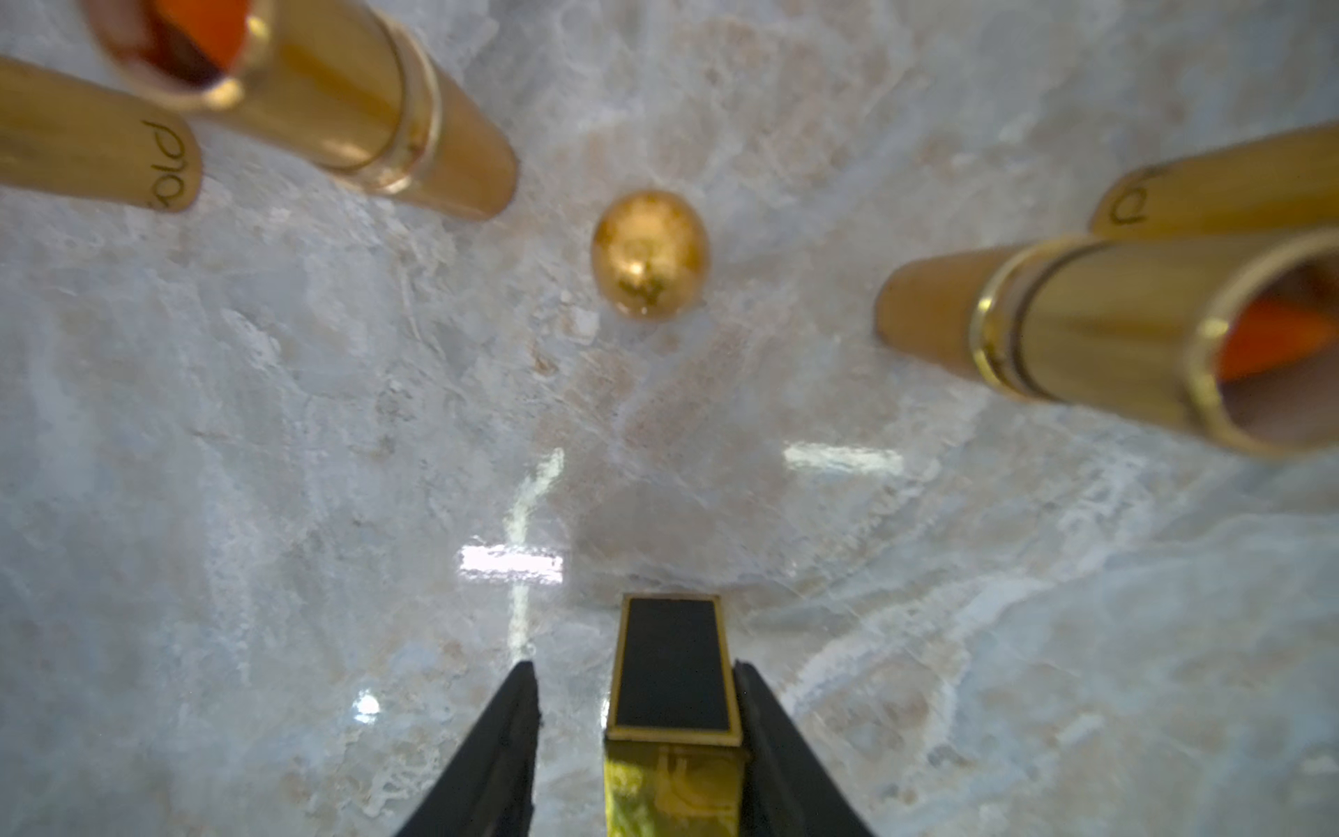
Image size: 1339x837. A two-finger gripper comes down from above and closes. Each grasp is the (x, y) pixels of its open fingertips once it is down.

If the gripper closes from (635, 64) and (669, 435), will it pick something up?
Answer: Yes

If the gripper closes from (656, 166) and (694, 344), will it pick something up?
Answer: Yes

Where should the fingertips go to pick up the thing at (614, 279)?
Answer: [[569, 328], [749, 195]]

